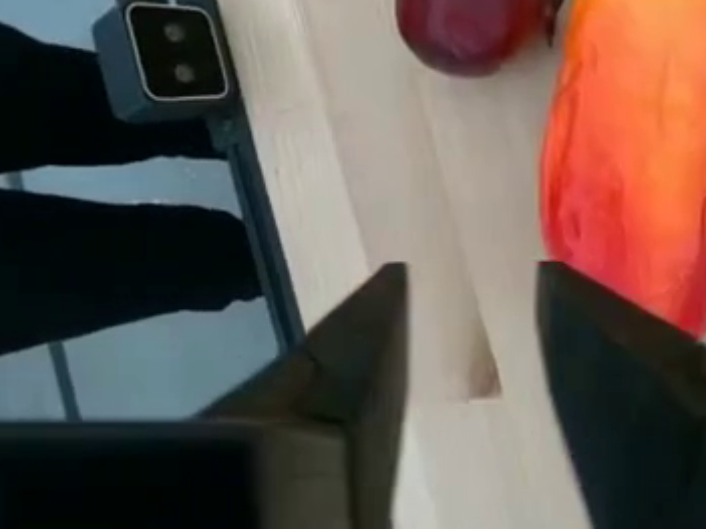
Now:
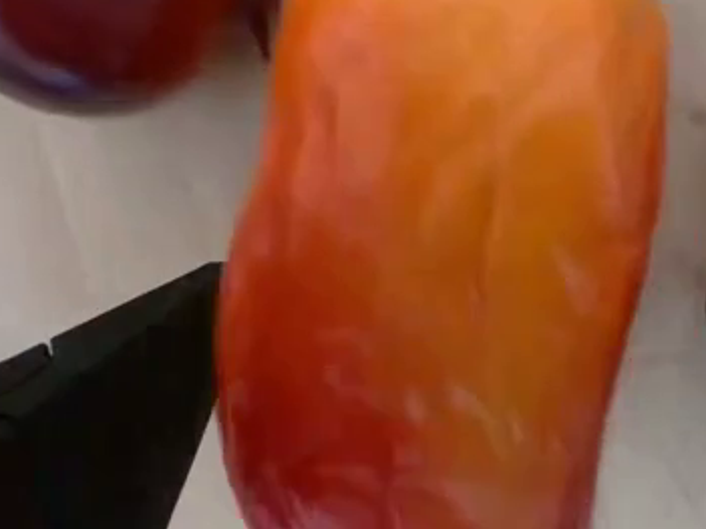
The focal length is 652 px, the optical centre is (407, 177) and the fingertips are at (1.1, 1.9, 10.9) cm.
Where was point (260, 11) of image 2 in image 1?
[551, 19]
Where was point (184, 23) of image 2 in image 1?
[518, 30]
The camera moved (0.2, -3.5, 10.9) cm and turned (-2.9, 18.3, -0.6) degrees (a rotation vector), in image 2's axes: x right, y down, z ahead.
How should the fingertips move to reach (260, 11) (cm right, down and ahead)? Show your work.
Match in image 1: (551, 19)
Lens distortion: small
Without the rotation = (551, 19) rotated by (2.9, -18.3, 0.6) degrees = (343, -13)
Shift in x = 343 - 260 = 83 px
Pixels from centre = 343 - 407 = -64 px
Depth = (focal length · move right - pixels from centre · move ahead) / shift = (652 · 0.2 - (-64) · 10.9) / 83 = (130.4 - (-697.6)) / 83 = 828 / 83 = 10.0 cm
Right of the camera = (x - centre x) · depth / focal length = (260 - 407) · 10.0 / 652 = -2.3 cm
Down from the camera = (y - centre y) · depth / focal length = (11 - 177) · 10.0 / 652 = -2.5 cm
From the fingertips = (right, down, depth) - fingertips = (-2.3, -2.5, 10.0) - (1.1, 1.9, 10.9) = (-3.4, -4.4, -0.9) cm
Would closing now pinch that exact spot? no
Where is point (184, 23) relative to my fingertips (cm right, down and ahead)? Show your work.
Match in image 1: (518, 30)
Lens distortion: small
Without the rotation = (518, 30) rotated by (2.9, -18.3, 0.6) degrees = (310, -5)
Shift in x = 310 - 184 = 126 px
Pixels from centre = 310 - 407 = -97 px
Depth = (focal length · move right - pixels from centre · move ahead) / shift = (652 · 0.2 - (-97) · 10.9) / 126 = (130.4 - (-1057.3)) / 126 = 1187.7 / 126 = 9.4 cm
Right of the camera = (x - centre x) · depth / focal length = (184 - 407) · 9.4 / 652 = -3.2 cm
Down from the camera = (y - centre y) · depth / focal length = (23 - 177) · 9.4 / 652 = -2.2 cm
From the fingertips = (right, down, depth) - fingertips = (-3.2, -2.2, 9.4) - (1.1, 1.9, 10.9) = (-4.3, -4.1, -1.5) cm
Would closing now pinch that exact spot? no
